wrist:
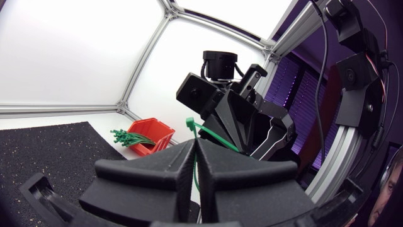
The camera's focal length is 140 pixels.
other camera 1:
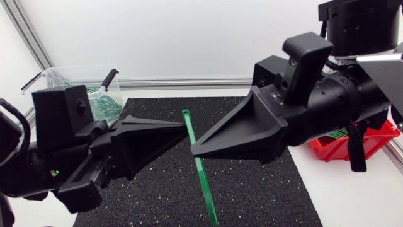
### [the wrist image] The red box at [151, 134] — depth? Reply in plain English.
About 74 cm.

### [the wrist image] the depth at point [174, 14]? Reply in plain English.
That's 82 cm.

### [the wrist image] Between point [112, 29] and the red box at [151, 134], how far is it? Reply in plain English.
approx 58 cm

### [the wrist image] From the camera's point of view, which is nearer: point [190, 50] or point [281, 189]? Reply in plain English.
Point [281, 189].

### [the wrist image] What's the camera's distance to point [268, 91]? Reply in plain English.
It's roughly 236 cm from the lens.

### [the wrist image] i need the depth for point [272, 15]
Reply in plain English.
46 cm from the camera.

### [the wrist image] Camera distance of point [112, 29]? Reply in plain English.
Looks like 55 cm.

